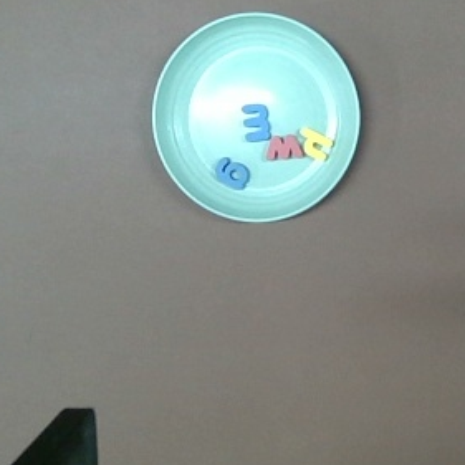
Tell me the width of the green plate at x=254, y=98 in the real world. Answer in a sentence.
It measures about 7.8 in.

